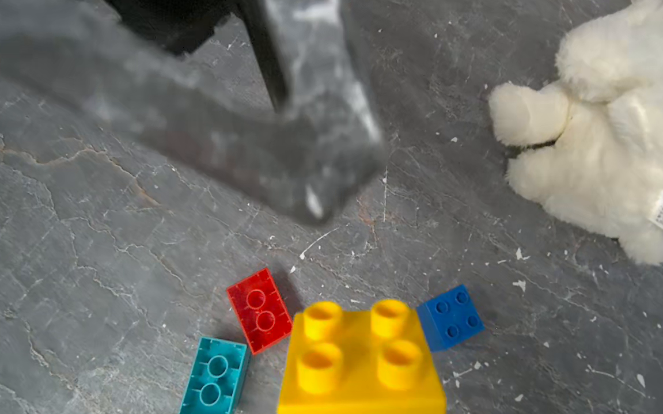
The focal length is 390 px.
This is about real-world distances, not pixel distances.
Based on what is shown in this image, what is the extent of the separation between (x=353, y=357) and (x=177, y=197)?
280 mm

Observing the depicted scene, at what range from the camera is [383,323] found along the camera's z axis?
0.271 ft

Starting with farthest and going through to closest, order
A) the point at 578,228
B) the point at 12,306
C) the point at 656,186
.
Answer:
the point at 578,228 → the point at 12,306 → the point at 656,186

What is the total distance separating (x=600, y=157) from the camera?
0.858 ft

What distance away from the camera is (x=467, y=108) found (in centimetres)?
36.1

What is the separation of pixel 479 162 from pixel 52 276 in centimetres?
34.9

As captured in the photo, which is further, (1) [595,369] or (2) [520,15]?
(2) [520,15]

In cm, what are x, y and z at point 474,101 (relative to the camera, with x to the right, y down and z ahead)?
(13.9, -9.5, 36.4)

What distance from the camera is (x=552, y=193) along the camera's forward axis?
29.4 centimetres

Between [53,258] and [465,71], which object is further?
[465,71]

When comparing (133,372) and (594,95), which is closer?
(594,95)

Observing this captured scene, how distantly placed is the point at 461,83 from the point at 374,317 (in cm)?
33.8

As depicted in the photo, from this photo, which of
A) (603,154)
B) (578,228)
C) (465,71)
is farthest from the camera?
(465,71)

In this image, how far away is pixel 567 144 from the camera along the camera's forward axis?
290 mm

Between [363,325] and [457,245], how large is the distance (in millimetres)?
247

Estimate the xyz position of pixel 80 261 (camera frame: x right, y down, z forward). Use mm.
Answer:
(-184, 38, 306)

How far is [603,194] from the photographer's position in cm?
25.7

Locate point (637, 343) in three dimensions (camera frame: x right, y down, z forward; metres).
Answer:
(0.247, 0.102, 0.285)

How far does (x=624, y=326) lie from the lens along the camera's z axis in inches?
11.40

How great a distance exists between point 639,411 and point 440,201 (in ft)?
0.697

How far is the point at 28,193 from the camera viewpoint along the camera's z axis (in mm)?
325

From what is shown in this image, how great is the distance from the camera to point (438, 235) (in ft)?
1.033

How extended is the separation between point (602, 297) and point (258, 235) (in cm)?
28.6
